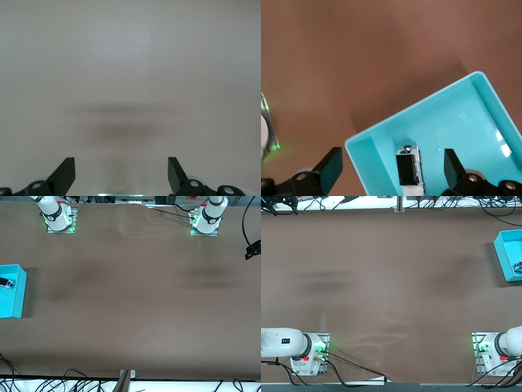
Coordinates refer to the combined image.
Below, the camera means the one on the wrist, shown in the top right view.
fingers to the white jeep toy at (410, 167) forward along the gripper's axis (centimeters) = 20
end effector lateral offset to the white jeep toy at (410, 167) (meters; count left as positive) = -0.02
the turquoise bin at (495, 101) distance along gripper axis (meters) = 0.15
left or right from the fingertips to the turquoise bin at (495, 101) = right
